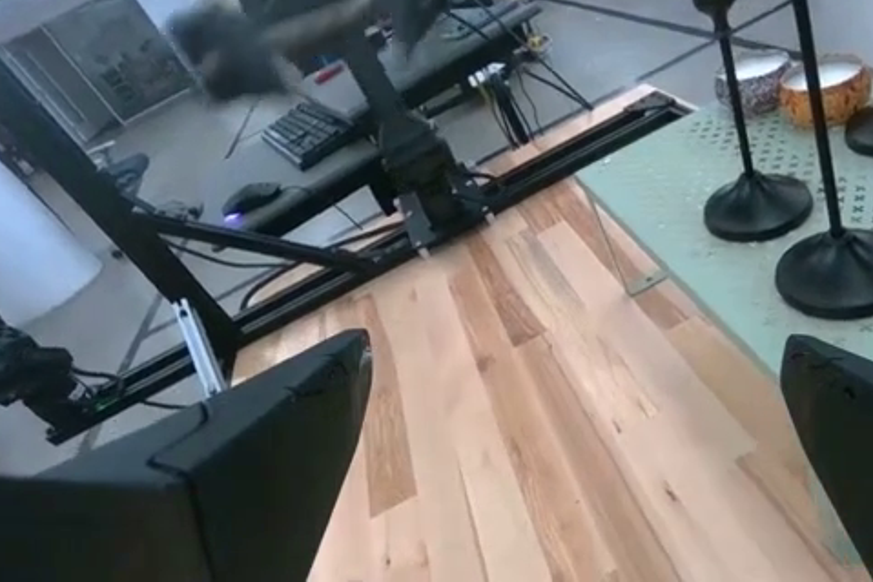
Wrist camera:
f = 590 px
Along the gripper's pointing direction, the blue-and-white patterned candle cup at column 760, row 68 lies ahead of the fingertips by 394 millimetres.
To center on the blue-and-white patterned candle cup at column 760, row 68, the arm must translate right.
